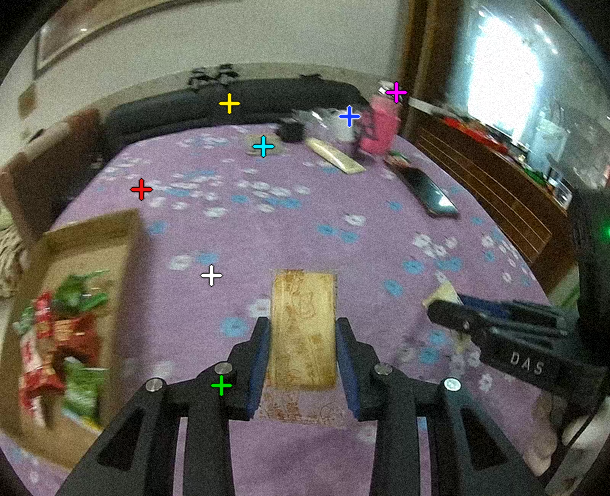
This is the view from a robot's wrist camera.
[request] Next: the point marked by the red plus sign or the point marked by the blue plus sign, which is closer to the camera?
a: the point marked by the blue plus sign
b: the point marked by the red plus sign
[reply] b
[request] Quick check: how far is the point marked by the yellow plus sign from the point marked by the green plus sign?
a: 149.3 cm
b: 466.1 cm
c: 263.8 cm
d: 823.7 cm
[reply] a
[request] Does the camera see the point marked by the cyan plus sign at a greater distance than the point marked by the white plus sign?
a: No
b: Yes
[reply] b
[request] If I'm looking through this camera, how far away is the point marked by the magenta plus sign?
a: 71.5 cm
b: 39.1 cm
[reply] b
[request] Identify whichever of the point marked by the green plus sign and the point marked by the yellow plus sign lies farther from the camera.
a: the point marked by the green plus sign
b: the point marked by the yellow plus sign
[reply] b
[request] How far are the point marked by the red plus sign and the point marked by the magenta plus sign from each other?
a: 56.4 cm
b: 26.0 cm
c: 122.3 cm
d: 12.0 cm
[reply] a
